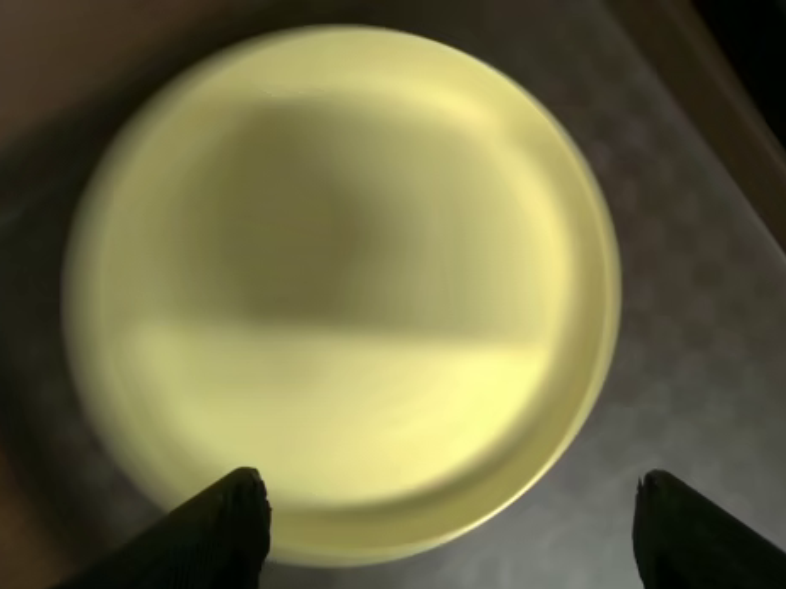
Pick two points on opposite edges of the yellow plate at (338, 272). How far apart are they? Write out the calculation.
True size ≈ 21.2 cm
Edge pixels: (93, 180), (591, 407)
Size in pixels = √((591 - 93)² + (407 - 180)²) = 547 px
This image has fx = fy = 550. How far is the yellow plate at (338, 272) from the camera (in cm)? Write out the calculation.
Distance from the camera = focal length × true size / size in pixels = 550 × 21.2 / 547 = 21.3 cm
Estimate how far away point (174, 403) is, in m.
0.202
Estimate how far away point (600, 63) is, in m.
0.220
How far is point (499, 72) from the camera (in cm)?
21.6
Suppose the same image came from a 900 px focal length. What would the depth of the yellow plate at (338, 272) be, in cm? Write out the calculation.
Distance from the camera = focal length × true size / size in pixels = 900 × 21.2 / 547 = 34.9 cm
